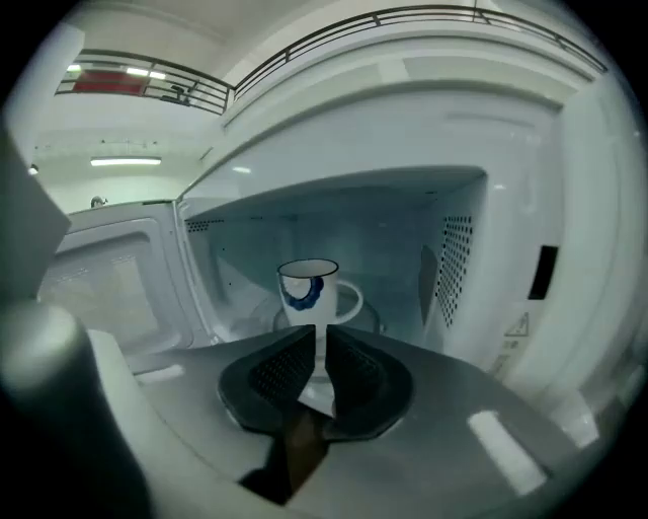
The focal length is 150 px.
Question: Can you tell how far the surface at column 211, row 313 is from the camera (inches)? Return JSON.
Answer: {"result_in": 7.7}

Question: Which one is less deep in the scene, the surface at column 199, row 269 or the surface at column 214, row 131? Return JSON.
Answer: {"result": "surface at column 199, row 269"}

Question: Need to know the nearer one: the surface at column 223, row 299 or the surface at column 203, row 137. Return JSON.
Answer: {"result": "surface at column 223, row 299"}

